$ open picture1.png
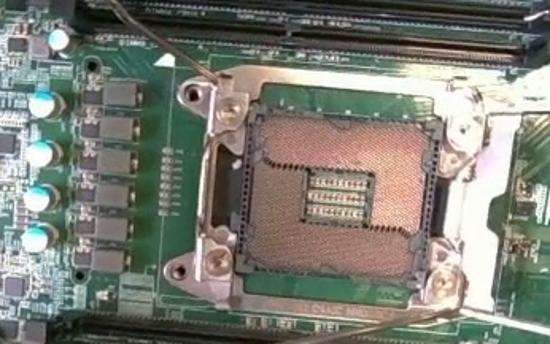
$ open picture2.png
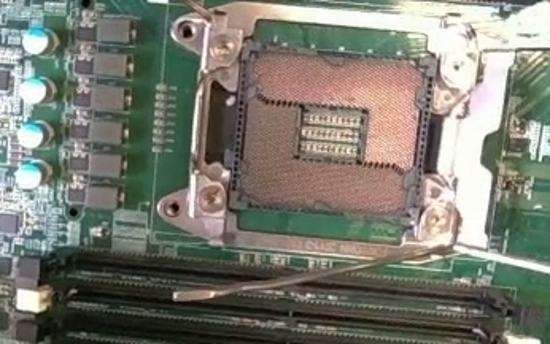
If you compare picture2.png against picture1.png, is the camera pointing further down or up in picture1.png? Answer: up
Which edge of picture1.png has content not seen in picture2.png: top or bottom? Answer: top
